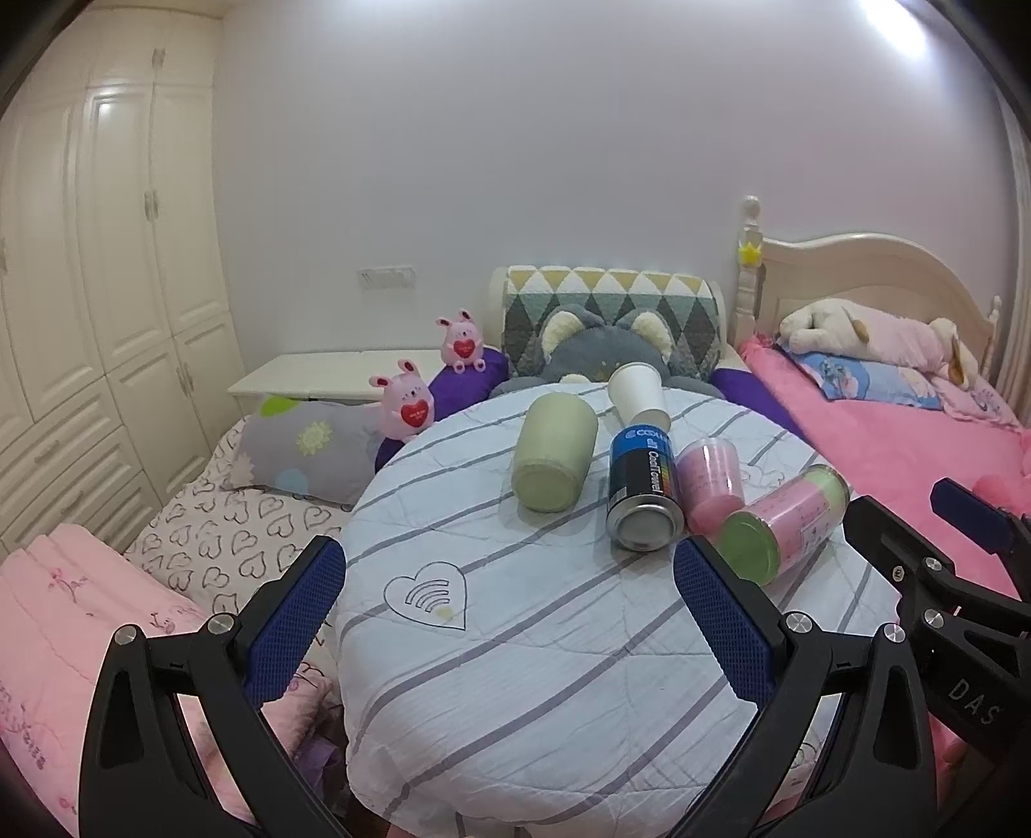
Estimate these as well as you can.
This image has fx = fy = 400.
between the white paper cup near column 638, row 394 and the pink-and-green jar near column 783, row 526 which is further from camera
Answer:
Farther: the white paper cup
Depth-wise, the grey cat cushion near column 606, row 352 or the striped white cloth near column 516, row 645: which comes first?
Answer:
It's the striped white cloth.
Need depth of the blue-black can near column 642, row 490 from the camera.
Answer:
About 28.9 cm from the camera.
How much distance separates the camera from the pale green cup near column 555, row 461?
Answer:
Close to 33.5 cm.
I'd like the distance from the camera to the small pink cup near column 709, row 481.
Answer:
Approximately 30.7 cm.
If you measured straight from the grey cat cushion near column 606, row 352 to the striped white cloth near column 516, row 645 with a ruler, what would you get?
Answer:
That's roughly 86.8 cm.
